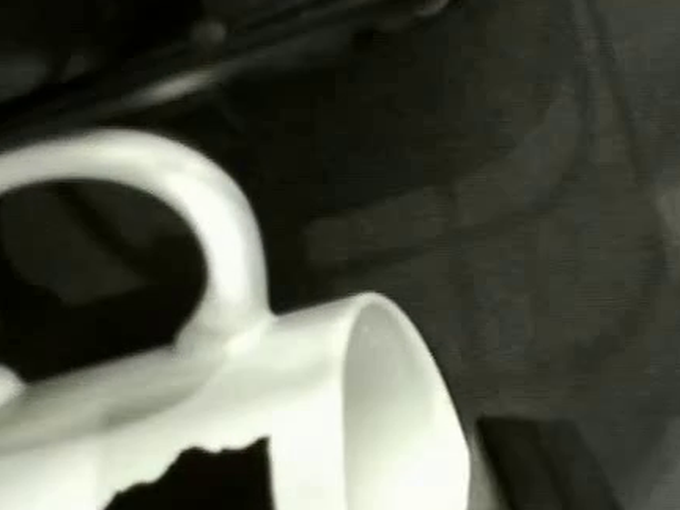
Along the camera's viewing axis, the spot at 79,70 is 18cm out.
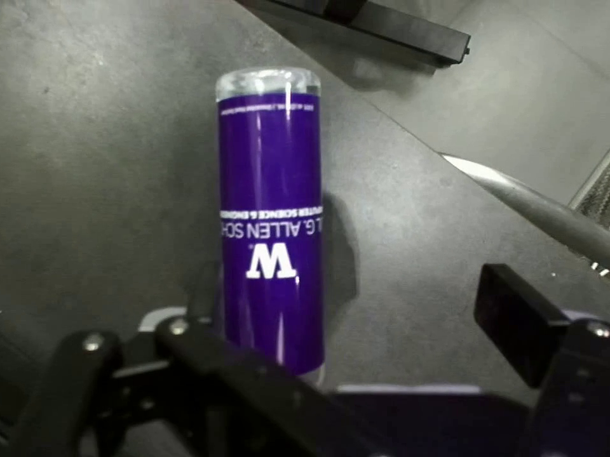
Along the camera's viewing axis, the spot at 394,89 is 111cm out.
